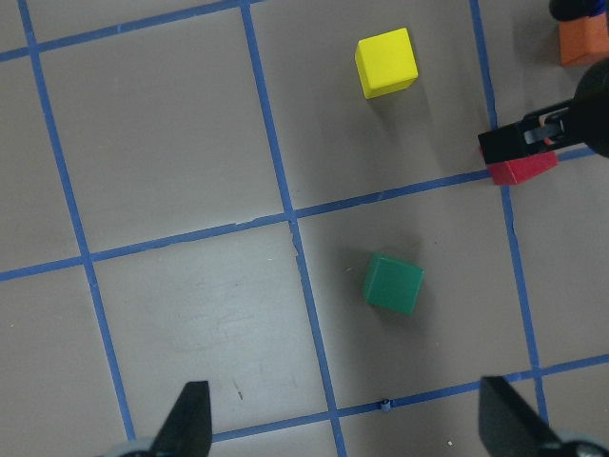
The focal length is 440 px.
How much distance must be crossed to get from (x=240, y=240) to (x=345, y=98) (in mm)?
198

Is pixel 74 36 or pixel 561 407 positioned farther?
pixel 561 407

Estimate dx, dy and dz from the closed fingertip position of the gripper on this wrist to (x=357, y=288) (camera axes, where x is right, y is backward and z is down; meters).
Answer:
(0.044, -0.346, 0.012)

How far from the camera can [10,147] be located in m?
0.496

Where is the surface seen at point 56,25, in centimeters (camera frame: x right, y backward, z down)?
(-27.9, -48.4, -22.4)

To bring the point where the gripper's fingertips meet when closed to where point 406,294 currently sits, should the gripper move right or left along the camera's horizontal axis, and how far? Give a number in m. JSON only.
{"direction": "right", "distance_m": 0.090}

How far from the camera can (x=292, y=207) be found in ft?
1.638

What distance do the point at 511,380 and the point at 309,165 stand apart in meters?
0.343

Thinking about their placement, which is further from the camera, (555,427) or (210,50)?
(555,427)

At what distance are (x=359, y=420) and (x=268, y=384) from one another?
0.378 ft

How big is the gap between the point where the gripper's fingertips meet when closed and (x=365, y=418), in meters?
0.400

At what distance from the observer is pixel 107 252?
0.506 meters

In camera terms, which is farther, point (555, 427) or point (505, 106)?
point (555, 427)

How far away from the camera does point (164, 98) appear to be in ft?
1.607

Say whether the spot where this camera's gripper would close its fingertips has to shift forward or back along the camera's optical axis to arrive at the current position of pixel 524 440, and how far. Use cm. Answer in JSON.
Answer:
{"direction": "back", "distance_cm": 4.7}

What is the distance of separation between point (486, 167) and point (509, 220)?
0.066 m

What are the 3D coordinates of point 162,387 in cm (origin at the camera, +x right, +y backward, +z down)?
(-17.3, -52.0, 18.9)

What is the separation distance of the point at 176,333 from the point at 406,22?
1.432 feet

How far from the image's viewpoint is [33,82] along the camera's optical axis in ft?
1.606

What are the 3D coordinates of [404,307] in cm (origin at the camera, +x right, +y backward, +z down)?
(10.1, -46.1, 8.4)

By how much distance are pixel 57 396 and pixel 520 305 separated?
55.5cm

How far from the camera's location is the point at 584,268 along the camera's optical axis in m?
0.502

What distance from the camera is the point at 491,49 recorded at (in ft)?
1.580

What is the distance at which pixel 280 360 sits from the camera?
515 mm

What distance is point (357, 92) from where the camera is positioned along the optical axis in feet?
1.599
